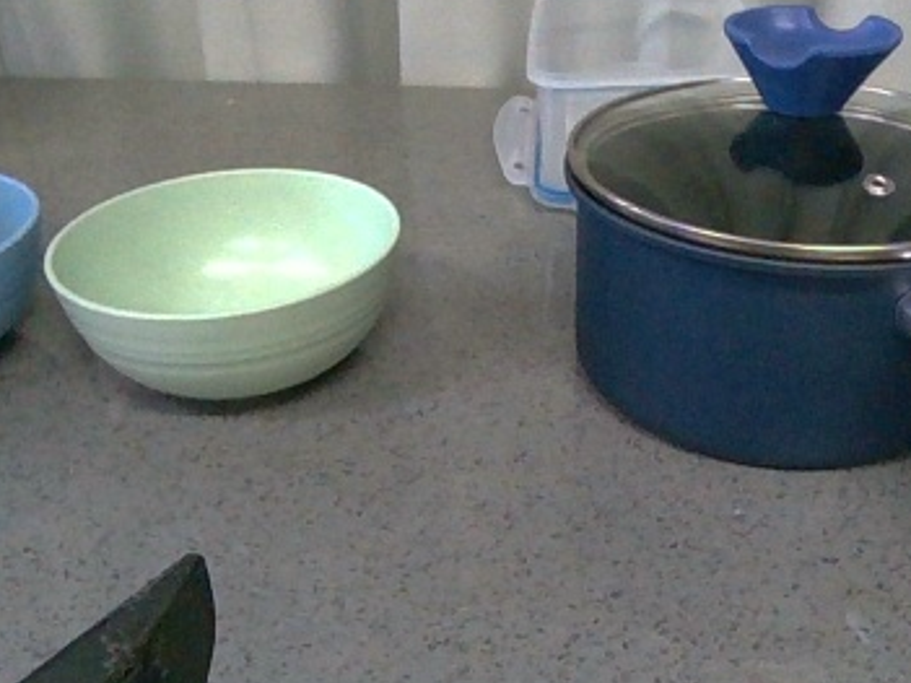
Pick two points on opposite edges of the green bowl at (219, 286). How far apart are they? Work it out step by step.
Physical span ≈ 12.3 cm
Opposite edges: (50, 284), (390, 284)
Span in the image = 390 − 50 = 340 px
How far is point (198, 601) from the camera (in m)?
0.096
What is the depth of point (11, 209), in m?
0.442
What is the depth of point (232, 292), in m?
0.450
